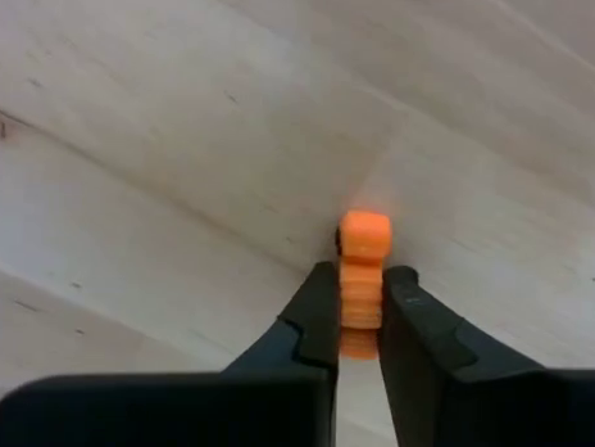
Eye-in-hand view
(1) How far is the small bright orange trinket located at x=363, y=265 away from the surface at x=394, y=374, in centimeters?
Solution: 2.5 centimetres
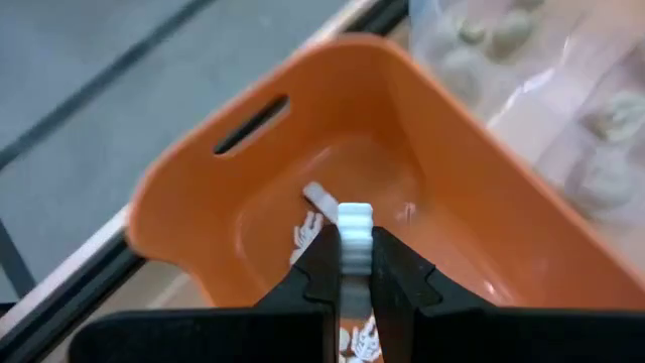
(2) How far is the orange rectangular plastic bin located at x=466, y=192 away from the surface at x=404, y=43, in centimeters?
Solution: 12.5 centimetres
